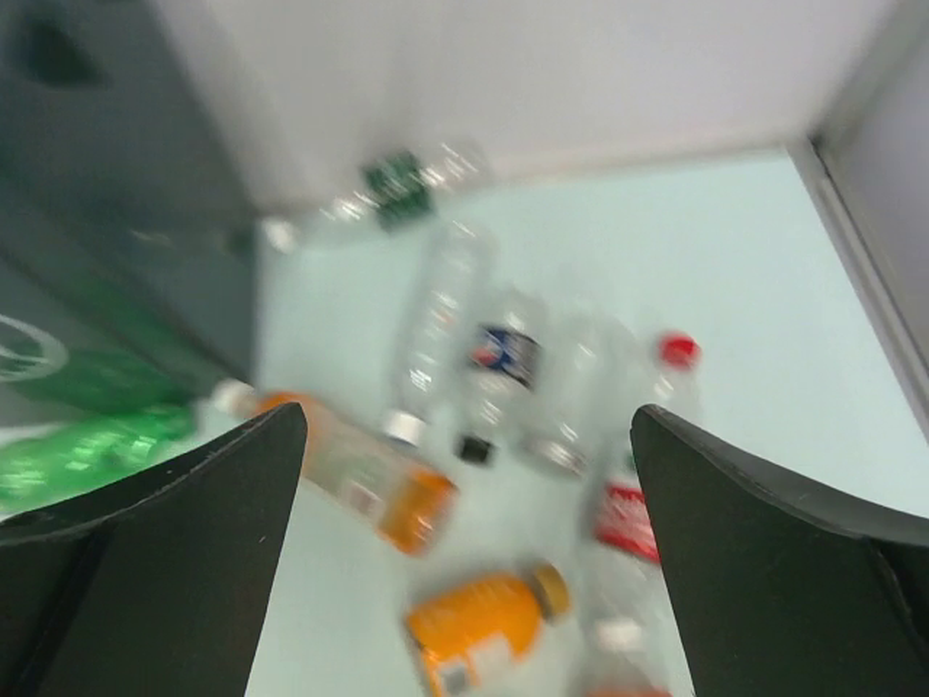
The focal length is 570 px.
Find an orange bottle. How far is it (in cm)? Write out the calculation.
Position in the image: (469, 632)
Opposite edges: (419, 658), (568, 593)
Size in the image = √((568 − 419)² + (658 − 593)²) = 163 px
Physical size ≈ 11.5 cm
Distance = focal length × physical size / size in the image = 570 × 11.5 / 163 = 40.2 cm
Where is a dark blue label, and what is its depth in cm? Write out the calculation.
Position in the image: (508, 352)
Opposite edges: (478, 343), (536, 365)
Size in the image = √((536 − 478)² + (365 − 343)²) = 62 px
Physical size ≈ 5.2 cm
Distance = focal length × physical size / size in the image = 570 × 5.2 / 62 = 47.8 cm
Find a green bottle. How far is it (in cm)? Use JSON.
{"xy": [84, 456], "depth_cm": 46.8}
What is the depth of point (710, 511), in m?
0.101
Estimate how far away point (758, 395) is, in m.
0.498
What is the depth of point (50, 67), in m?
0.268
